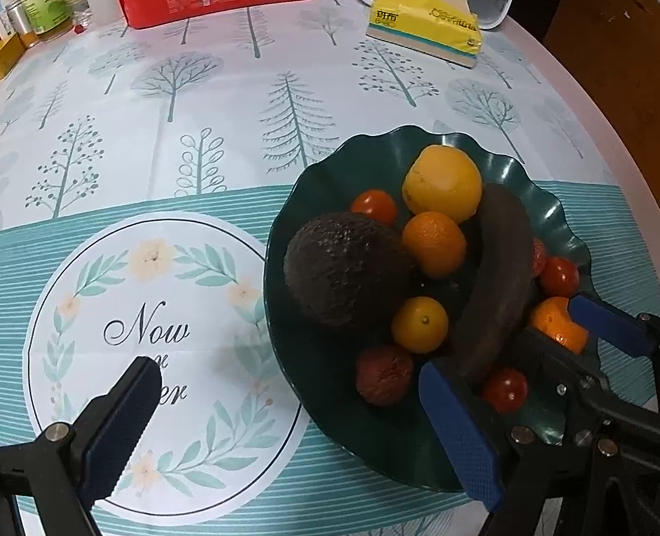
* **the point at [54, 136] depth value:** 0.243 m
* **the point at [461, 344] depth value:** 0.172 m
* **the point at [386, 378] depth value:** 0.158 m
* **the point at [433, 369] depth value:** 0.106 m
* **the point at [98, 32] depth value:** 0.342 m
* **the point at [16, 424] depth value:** 0.140 m
